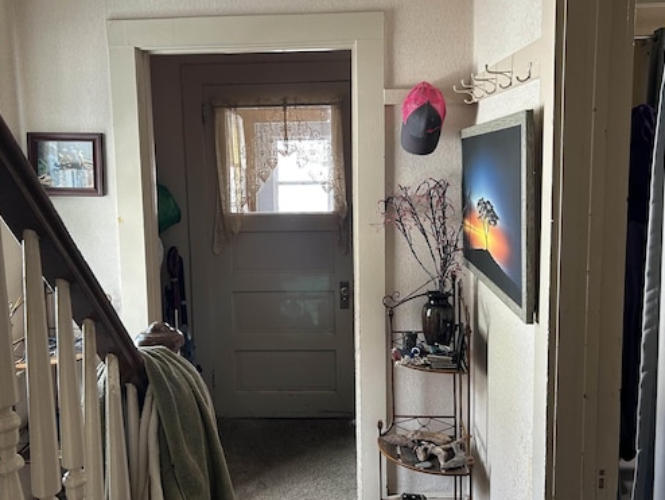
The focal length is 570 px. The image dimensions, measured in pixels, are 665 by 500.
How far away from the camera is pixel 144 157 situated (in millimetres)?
2433

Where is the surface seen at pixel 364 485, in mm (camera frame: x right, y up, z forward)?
(137, -1030, 2524)

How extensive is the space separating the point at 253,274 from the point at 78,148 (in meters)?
1.35

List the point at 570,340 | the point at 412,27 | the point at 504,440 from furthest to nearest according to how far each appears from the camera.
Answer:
the point at 412,27 → the point at 504,440 → the point at 570,340

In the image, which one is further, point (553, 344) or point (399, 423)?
point (399, 423)

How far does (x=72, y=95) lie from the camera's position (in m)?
2.40

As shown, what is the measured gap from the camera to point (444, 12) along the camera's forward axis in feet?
7.49

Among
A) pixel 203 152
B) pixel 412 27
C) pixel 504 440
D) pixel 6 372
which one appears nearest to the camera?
pixel 6 372

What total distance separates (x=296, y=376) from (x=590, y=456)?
7.57ft

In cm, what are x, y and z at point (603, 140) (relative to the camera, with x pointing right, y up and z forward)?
(62, 25, 132)

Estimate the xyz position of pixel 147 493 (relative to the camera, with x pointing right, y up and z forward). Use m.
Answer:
(-0.38, -0.50, 1.17)

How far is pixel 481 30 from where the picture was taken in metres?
2.15

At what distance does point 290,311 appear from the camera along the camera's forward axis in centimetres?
350

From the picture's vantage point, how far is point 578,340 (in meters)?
1.38

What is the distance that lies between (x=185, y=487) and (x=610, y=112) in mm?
1236

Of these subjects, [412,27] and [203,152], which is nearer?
[412,27]

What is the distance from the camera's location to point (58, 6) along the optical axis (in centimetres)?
234

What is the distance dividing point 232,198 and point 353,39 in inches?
53.2

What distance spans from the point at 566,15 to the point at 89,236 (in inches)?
80.3

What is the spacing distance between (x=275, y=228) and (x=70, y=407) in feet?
8.11

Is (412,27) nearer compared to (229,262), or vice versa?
(412,27)

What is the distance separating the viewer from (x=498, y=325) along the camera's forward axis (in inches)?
77.0

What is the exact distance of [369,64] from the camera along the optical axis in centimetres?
231
